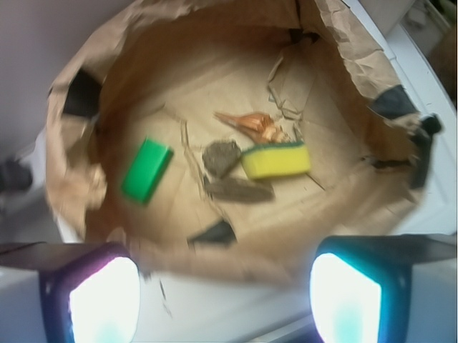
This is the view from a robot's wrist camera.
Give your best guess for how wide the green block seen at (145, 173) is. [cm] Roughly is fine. 3 centimeters
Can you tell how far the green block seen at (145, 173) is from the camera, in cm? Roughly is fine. 23 centimeters
